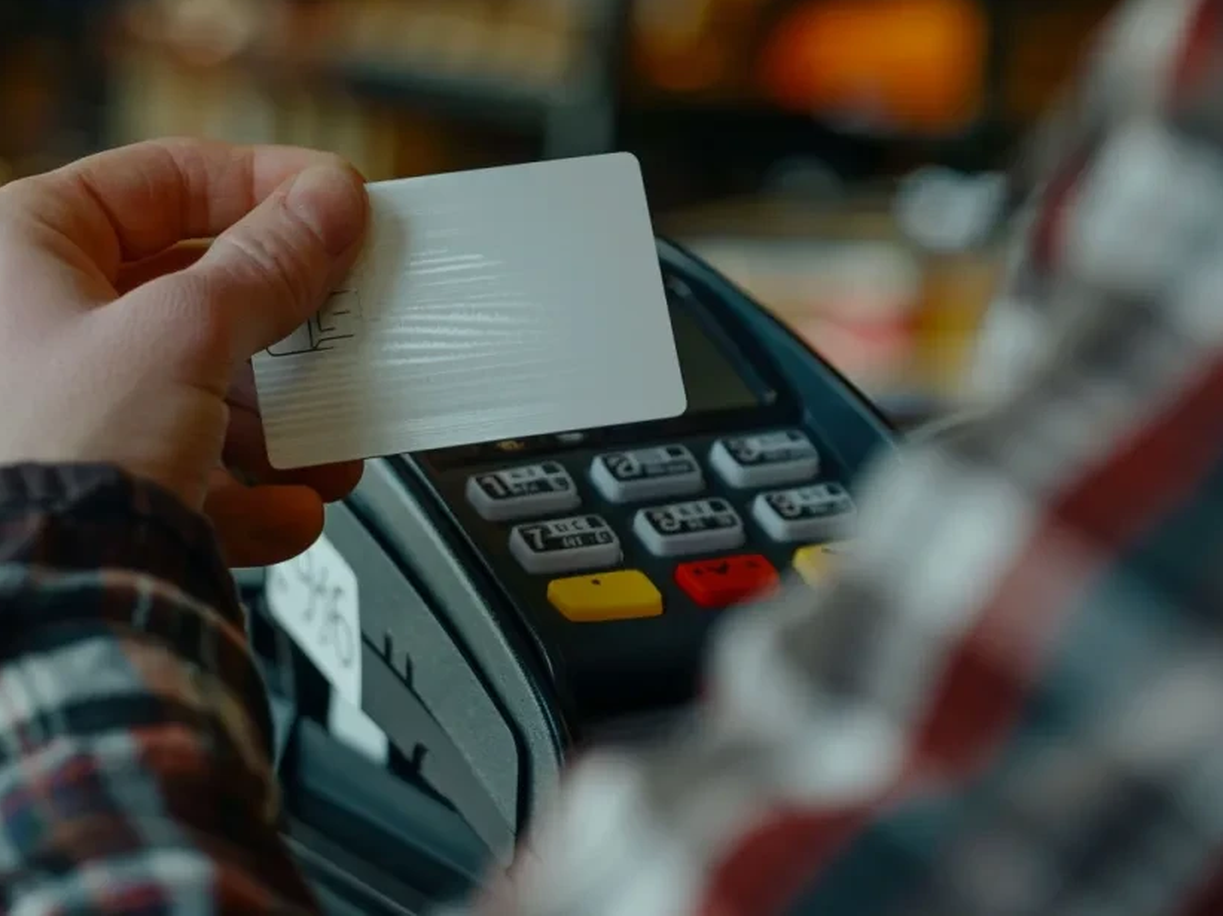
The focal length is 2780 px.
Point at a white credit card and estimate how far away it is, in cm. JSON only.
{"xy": [482, 320], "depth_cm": 55.8}
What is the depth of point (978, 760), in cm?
38.2
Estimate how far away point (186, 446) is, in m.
0.492
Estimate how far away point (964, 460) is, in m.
0.395
